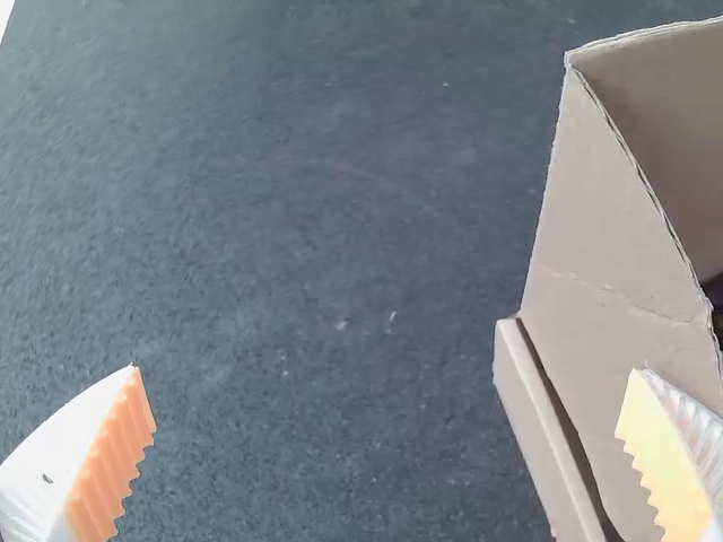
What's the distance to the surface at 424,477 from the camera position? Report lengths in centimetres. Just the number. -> 27.1
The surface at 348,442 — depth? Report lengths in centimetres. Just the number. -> 28.2
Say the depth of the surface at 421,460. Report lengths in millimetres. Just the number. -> 274
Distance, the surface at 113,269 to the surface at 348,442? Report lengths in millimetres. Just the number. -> 177
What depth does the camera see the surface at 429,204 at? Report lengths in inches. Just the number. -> 12.9
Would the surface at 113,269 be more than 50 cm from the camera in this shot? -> No
